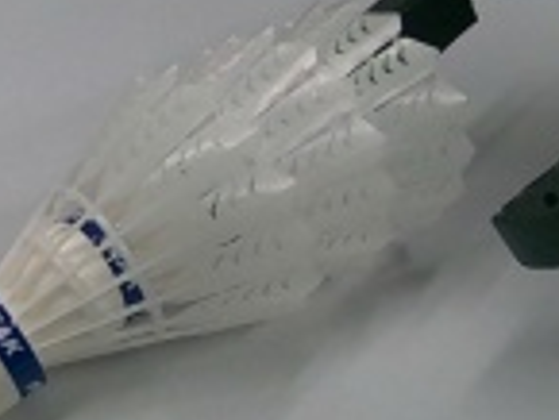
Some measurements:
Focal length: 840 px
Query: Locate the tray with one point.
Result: This photo doesn't show any tray.
Query: What's the camera's distance to point (379,140)? Tell me briefly.
Result: The z-distance from the camera to point (379,140) is 0.180 m.
Query: Where in the image can you see the shuttlecock?
Result: (210,206)
